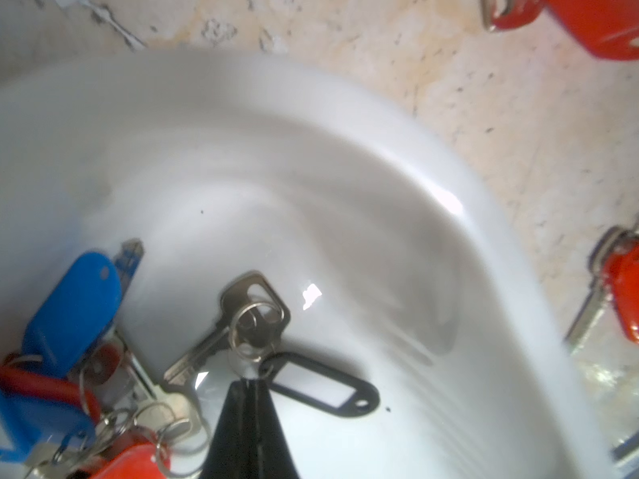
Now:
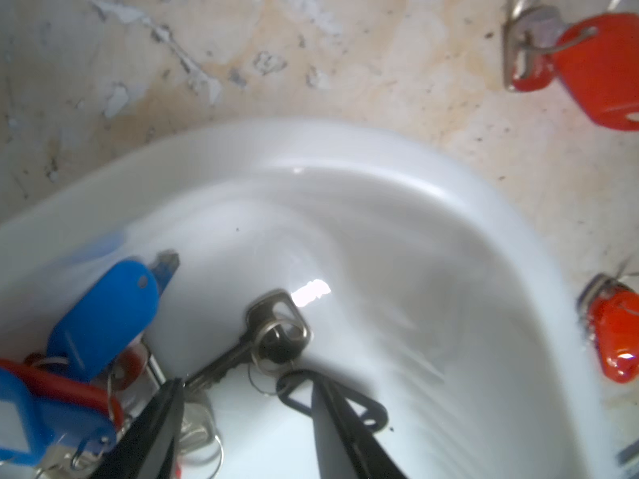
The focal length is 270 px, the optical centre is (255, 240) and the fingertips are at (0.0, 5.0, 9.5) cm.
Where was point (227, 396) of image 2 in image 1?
[210, 384]
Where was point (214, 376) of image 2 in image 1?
[193, 365]
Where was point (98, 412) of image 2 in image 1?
[76, 407]
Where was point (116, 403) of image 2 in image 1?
[92, 398]
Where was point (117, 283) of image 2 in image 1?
[81, 277]
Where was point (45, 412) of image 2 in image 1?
[24, 411]
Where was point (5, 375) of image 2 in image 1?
out of view
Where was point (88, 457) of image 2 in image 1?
[70, 450]
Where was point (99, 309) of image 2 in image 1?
[67, 305]
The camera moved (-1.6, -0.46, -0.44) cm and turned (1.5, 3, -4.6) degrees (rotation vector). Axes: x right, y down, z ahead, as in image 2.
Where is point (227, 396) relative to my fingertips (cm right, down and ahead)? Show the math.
Same point in image 1: (210, 384)
Lens distortion: small
Corrected for the turn = (210, 384) rotated by (-1.5, -3, 4.6) degrees = (183, 390)
Shift in x = 183 - 227 = -44 px
Pixels from centre = 183 - 255 = -72 px
Depth = (focal length * move right - pixels from centre * move ahead) / shift = (270 * (-1.6) - (-72) * (-0.44)) / (-44) = (-432 - 31.68) / (-44) = -463.68 / (-44) = 10.5 cm
Right of the camera ~ -1.1 cm
Down from the camera ~ 5.7 cm
Offset = (right, down, depth) - fingertips = (-1.1, 5.7, 10.5) - (0.0, 5.0, 9.5) = (-1.1, 0.7, 1.0) cm
Between the fingers? maybe
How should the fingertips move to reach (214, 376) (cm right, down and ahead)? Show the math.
Same point in image 1: (193, 365)
Lens distortion: small
Corrected for the turn = (193, 365) rotated by (-1.5, -3, 4.6) degrees = (167, 369)
Shift in x = 167 - 214 = -47 px
Pixels from centre = 167 - 255 = -88 px
Depth = (focal length * move right - pixels from centre * move ahead) / shift = (270 * (-1.6) - (-88) * (-0.44)) / (-47) = (-432 - 38.72) / (-47) = -470.72 / (-47) = 10.0 cm
Right of the camera ~ -1.5 cm
Down from the camera ~ 4.8 cm
Offset = (right, down, depth) - fingertips = (-1.5, 4.8, 10.0) - (0.0, 5.0, 9.5) = (-1.5, -0.2, 0.5) cm
Between the fingers? maybe
